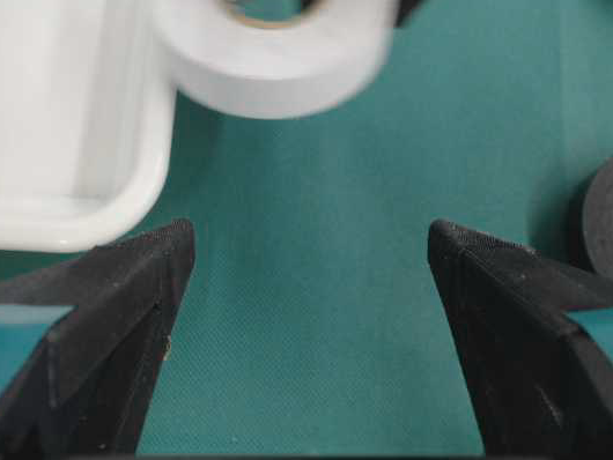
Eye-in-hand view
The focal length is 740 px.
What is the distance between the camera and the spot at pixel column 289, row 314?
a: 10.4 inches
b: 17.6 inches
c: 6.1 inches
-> a
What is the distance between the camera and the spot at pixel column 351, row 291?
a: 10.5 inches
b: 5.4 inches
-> a
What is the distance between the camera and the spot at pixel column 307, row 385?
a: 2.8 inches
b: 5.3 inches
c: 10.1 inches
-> c
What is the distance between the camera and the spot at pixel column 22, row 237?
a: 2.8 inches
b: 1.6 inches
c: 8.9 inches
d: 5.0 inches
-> c
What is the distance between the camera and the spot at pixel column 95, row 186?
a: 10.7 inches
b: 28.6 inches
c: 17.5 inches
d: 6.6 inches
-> a
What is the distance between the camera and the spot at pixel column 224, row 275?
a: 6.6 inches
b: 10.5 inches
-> b
